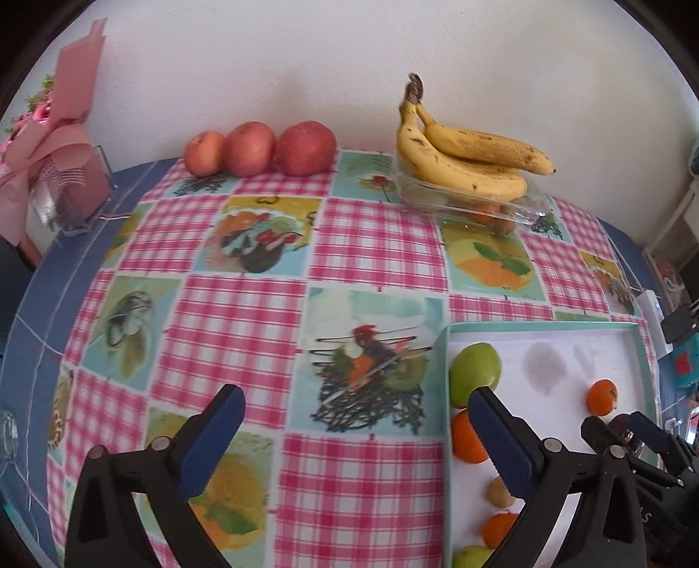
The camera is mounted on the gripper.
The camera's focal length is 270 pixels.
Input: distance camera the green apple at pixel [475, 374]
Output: It's about 16.0 cm away.
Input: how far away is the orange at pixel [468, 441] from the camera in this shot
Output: It's about 14.0 cm away.
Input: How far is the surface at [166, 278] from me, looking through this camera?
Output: Around 22.3 cm.
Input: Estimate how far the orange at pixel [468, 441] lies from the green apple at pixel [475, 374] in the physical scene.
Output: About 4.5 cm.
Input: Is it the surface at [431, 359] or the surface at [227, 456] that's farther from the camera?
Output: It's the surface at [431, 359].
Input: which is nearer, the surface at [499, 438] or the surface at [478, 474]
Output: The surface at [499, 438] is nearer.
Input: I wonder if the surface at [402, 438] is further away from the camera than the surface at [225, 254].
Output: No
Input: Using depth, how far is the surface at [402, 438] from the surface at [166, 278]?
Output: I get 26.1 cm.
